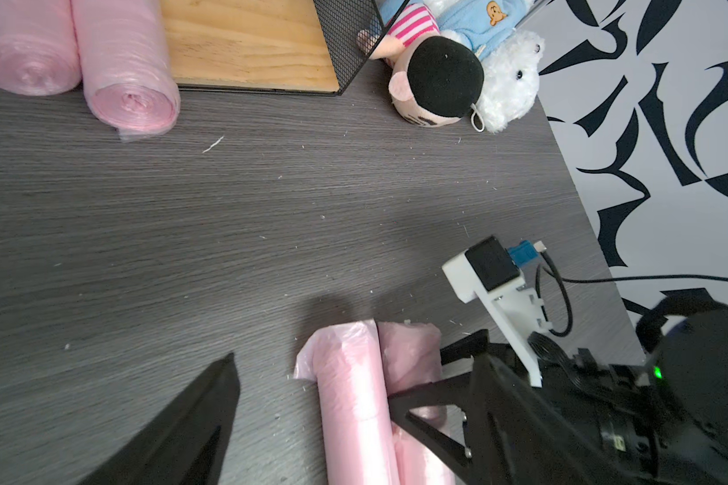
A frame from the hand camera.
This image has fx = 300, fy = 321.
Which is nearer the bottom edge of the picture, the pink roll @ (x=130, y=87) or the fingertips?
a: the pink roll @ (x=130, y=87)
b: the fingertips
b: the fingertips
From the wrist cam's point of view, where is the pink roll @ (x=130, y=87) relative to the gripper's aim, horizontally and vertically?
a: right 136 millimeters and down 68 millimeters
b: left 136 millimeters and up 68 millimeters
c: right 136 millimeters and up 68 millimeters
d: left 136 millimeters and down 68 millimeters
b: left 136 millimeters and up 68 millimeters
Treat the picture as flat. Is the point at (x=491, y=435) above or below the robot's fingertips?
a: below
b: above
a: below
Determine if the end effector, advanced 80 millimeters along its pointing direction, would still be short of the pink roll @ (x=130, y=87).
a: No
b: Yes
b: Yes
